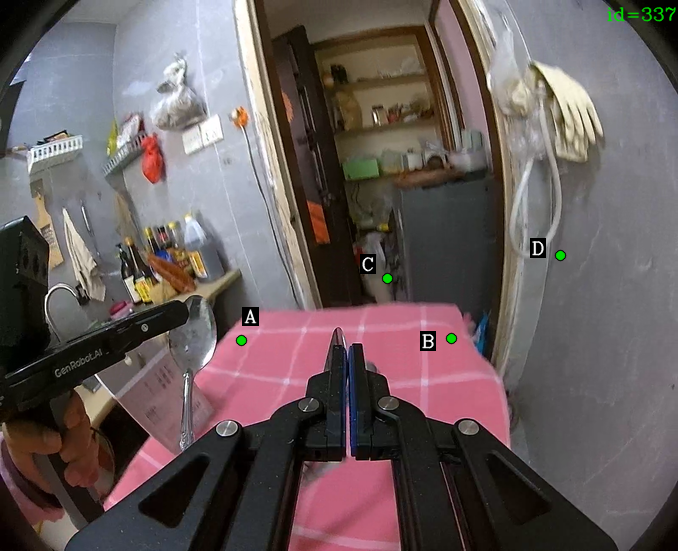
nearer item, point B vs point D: Point B
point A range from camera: 483 millimetres
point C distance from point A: 1402 millimetres
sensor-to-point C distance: 1775 millimetres
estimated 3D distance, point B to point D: 540 millimetres
